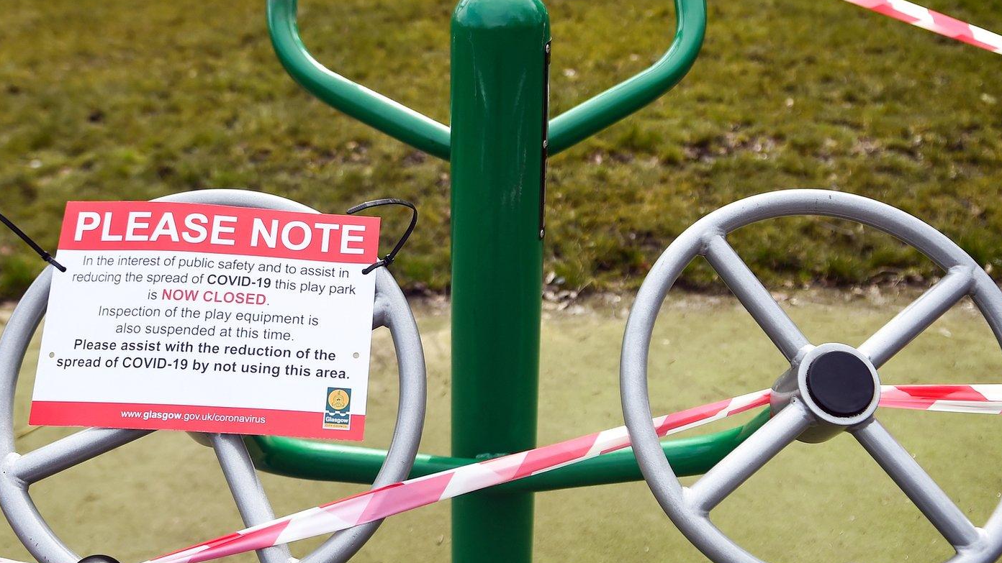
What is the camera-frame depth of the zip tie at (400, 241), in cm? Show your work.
Opposite edges: (369, 200), (387, 266)
Real span across the line of sight ≈ 6.7 cm
Span in the image = √((387 − 369)² + (266 − 200)²) = 68 px
Focal length ≈ 1030 px
Depth = focal length × real span ÷ span in the image = 1030 × 6.7 ÷ 68 = 101.5 cm
